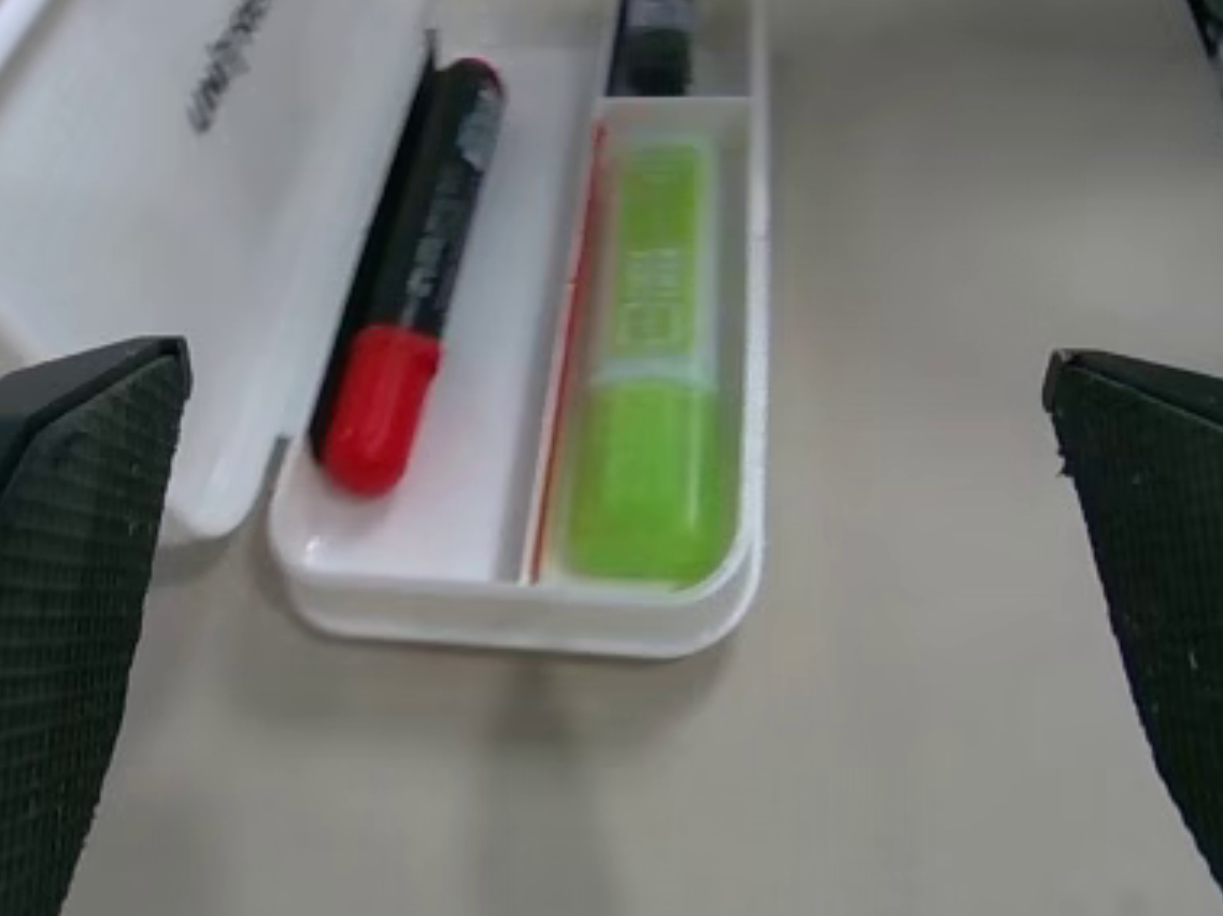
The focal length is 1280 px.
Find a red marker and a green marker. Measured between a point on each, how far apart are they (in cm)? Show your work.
Red marker: pixel (392, 353), depth: about 23.1 cm
Green marker: pixel (650, 488), depth: about 21.1 cm
Difference in the image plane: about 5.0 cm
Depth difference = 23.1 - 21.1 = 2.0 cm
Distance = sqrt(difference in the image plane^2 + depth difference^2) = sqrt(5.0^2 + 2.0^2) = 5.4 cm
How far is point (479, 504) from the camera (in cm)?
23.0
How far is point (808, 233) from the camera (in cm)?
26.9
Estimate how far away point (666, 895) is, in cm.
17.8
